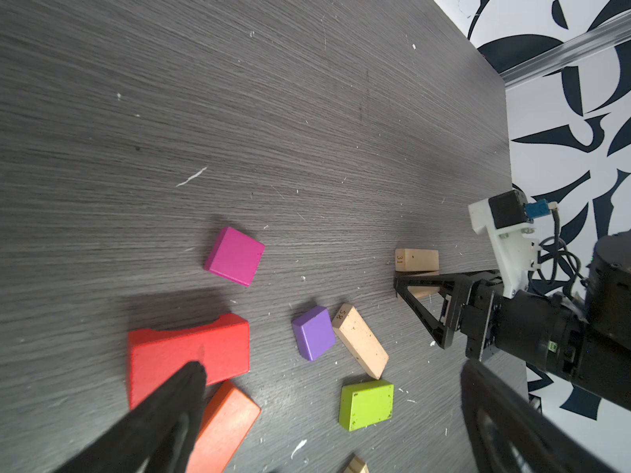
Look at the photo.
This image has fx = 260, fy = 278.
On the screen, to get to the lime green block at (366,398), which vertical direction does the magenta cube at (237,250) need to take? down
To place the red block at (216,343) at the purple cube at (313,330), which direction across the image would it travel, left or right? right
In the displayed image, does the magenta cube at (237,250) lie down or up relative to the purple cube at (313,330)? up
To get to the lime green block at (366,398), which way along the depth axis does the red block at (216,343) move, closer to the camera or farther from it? farther
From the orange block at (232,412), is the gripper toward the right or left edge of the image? right
